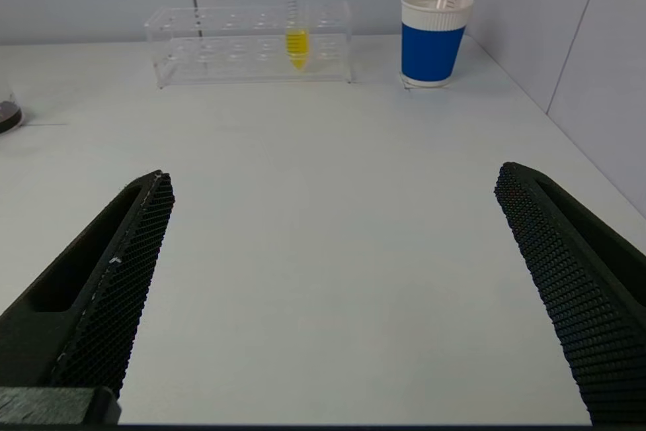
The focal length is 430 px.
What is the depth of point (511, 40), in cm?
51.4
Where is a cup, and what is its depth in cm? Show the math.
Position in the image: (432, 26)
Opposite edges: (437, 8), (437, 86)
Apparent size = 86 - 8 = 78 px
True size: about 8.7 cm
Depth = focal length * true size / apparent size = 430 * 8.7 / 78 = 48.0 cm
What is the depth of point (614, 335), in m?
0.074
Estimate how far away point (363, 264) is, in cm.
28.5
